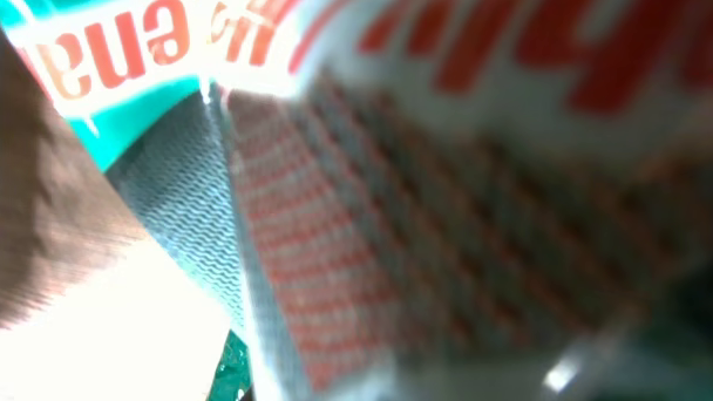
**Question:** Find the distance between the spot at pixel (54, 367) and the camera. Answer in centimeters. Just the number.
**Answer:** 27.4

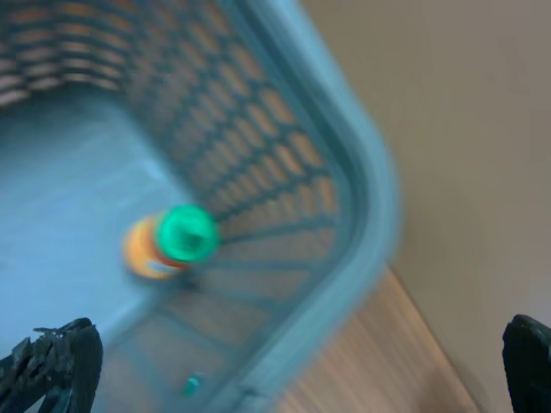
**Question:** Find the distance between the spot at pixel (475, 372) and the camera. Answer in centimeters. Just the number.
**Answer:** 56.5

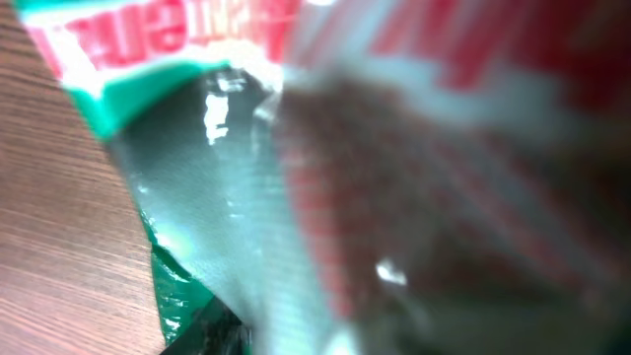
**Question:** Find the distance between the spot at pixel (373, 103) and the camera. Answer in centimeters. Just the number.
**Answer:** 8.0

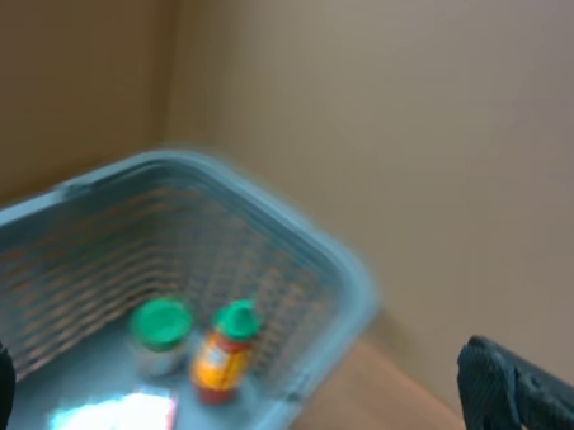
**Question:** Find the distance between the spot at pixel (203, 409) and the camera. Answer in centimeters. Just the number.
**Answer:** 51.5

